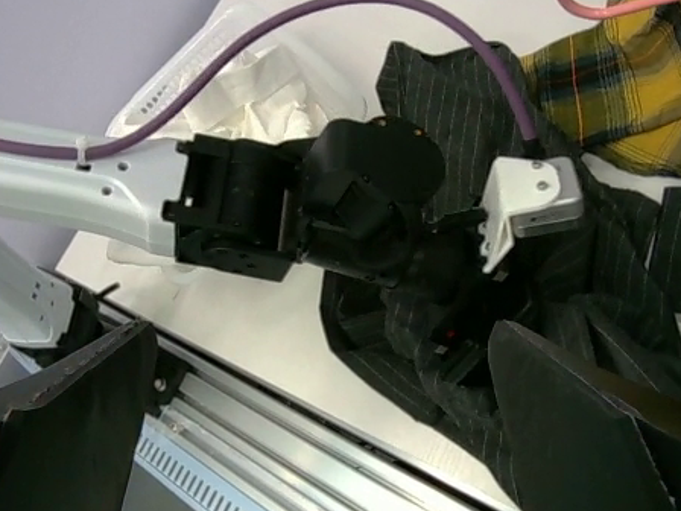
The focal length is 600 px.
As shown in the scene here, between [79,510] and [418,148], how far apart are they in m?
0.27

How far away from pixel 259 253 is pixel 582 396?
0.27 m

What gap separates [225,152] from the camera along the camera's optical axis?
35.0cm

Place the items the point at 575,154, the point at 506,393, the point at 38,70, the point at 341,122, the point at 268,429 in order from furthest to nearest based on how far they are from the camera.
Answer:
the point at 38,70 → the point at 268,429 → the point at 575,154 → the point at 341,122 → the point at 506,393

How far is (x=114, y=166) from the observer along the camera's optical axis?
0.35 metres

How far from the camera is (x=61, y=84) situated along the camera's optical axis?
2.879 ft

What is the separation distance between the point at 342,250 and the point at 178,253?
0.10 meters

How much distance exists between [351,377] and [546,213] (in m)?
0.28

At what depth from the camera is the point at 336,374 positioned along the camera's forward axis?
0.57 meters

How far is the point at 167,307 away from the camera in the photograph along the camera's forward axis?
0.73m

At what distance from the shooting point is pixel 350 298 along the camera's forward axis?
1.740 feet

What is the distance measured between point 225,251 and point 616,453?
0.29m

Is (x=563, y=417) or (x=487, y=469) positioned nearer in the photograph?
(x=563, y=417)

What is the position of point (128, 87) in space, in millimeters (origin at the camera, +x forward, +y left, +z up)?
(964, 348, 275)

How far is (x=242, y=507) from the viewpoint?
0.56m

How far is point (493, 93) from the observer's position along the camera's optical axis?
550 millimetres

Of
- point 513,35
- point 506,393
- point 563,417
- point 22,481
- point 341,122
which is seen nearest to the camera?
point 22,481

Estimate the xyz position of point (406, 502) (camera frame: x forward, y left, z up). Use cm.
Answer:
(48.5, -5.4, -20.1)

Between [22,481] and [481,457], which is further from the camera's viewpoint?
[481,457]

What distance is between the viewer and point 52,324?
1.852 feet

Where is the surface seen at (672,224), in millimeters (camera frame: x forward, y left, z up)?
(476, -264, 25)

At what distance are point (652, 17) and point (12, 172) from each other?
521mm
